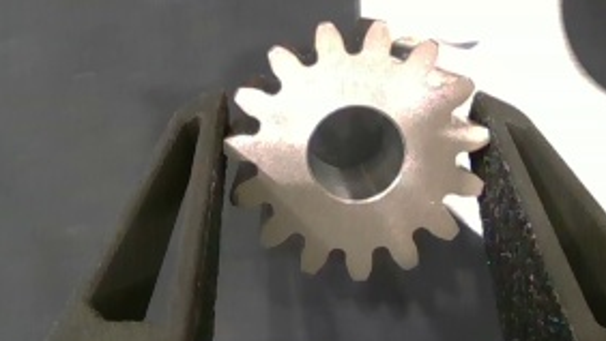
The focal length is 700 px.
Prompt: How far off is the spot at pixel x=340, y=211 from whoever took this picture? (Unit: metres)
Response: 0.107 metres

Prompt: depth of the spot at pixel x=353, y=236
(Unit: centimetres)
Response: 10.8 centimetres

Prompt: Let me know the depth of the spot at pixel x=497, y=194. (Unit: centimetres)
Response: 10.6 centimetres

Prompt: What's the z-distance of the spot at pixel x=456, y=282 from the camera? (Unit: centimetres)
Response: 18.4 centimetres

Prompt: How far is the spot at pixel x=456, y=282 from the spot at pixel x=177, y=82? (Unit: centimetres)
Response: 8.8 centimetres

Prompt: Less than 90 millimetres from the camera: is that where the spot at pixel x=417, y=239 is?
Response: nope

